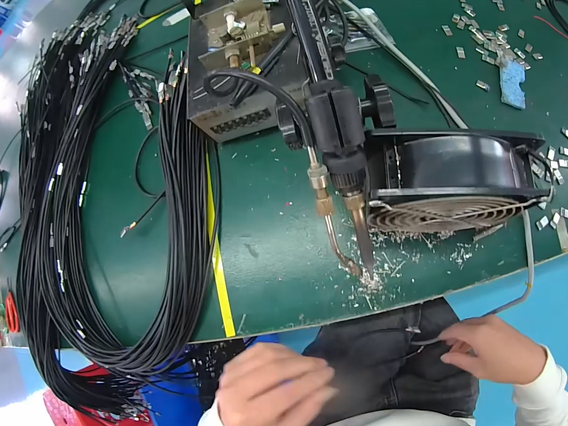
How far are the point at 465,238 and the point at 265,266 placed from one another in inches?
7.49

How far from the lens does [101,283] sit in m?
0.34

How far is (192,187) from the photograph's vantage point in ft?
1.00

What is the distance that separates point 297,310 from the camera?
0.871ft

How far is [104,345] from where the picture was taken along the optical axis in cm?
29.3

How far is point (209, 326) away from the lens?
0.28 metres

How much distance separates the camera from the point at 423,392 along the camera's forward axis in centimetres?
36.8

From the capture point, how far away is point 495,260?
0.731ft

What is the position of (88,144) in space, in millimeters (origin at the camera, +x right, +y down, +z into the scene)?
(-302, -111, 386)

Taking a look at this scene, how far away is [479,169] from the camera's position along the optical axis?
160 mm

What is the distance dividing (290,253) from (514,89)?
0.30 metres

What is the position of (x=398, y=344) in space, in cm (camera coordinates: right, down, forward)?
(17.0, 19.5, 39.5)

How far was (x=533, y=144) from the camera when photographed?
0.441 ft

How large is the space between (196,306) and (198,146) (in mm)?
169

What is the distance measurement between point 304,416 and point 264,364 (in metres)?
0.06

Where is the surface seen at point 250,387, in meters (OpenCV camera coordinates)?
(-0.027, 0.136, 0.206)

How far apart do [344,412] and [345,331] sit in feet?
0.46
